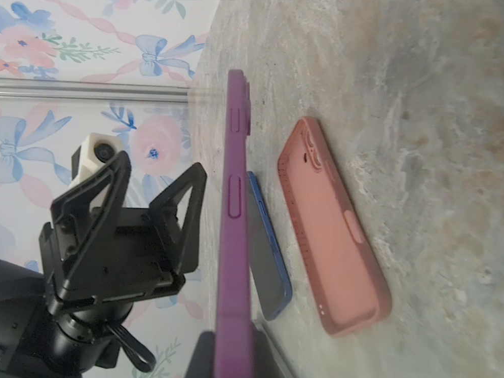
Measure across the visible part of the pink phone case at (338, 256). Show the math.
Real size ≈ 15.5 cm
Opposite edges: (295, 126), (362, 327)
Apparent size = √((362 − 295)² + (327 − 126)²) = 212 px
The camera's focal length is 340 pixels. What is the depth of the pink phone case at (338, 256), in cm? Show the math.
Depth = focal length × real size / apparent size = 340 × 15.5 / 212 = 24.9 cm
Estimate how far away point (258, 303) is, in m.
0.406
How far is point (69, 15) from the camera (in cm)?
59.8
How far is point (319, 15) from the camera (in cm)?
27.5
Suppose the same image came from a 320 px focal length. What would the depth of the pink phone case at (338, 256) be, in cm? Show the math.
Depth = focal length × real size / apparent size = 320 × 15.5 / 212 = 23.4 cm
